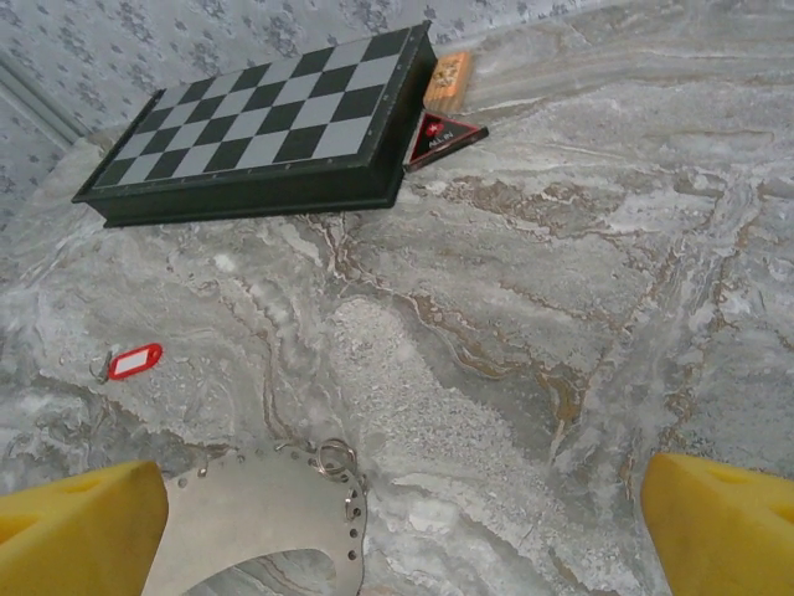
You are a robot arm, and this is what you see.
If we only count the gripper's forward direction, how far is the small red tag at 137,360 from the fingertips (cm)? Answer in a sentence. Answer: Ignoring sideways offset, the small red tag at 137,360 is ahead of the fingertips along the gripper's pointing direction by 24.9 cm.
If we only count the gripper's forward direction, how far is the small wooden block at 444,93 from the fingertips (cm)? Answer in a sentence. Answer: Ignoring sideways offset, the small wooden block at 444,93 is ahead of the fingertips along the gripper's pointing direction by 35.9 cm.
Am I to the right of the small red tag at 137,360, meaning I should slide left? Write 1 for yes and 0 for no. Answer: 1
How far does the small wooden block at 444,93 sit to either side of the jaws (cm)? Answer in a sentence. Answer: To line the gripper up with the small wooden block at 444,93, it needs to move 3.8 cm to the right.
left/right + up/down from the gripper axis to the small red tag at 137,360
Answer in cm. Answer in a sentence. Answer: The in-plane displacement from the gripper axis to the small red tag at 137,360 amounts to 20.3 cm to the left and 13.1 cm down.
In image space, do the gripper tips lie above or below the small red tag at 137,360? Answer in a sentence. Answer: The gripper tips appear below the small red tag at 137,360 in the picture.
